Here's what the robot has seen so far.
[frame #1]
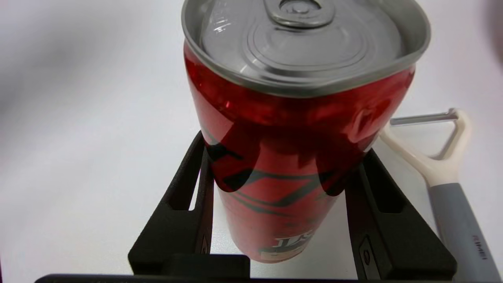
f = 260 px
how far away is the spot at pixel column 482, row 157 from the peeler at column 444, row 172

about 4.3cm

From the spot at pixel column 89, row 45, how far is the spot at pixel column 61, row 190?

about 14.8cm

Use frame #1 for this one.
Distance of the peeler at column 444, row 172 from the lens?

about 18.8cm

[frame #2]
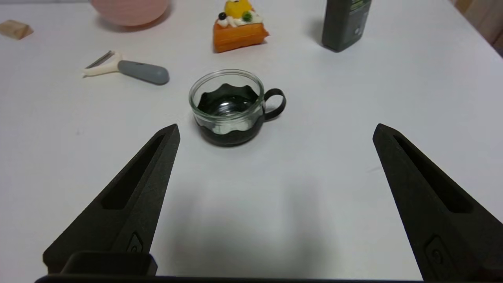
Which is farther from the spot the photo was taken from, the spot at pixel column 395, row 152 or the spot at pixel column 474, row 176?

the spot at pixel column 474, row 176

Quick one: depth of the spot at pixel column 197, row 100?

about 27.5cm

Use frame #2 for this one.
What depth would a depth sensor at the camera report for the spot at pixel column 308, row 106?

about 31.4cm

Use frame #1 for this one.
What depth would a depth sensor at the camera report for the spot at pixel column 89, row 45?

about 26.0cm

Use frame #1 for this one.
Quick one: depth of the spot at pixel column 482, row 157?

about 20.1cm

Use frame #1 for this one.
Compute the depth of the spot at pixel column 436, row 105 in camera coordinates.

about 21.7cm

